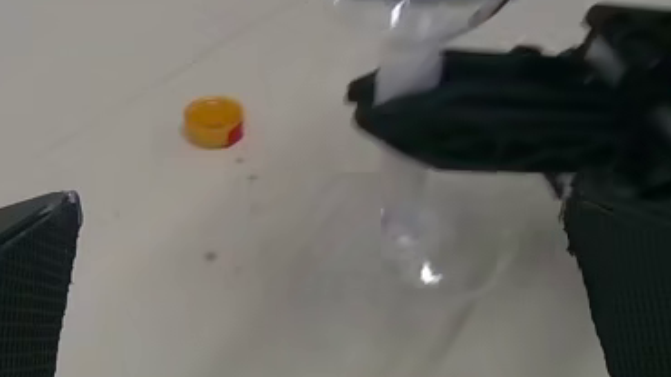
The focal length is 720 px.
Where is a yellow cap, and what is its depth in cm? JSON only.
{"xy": [214, 120], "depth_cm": 35.3}
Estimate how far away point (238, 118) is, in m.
0.354
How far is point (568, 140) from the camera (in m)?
0.200
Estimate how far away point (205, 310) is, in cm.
27.1
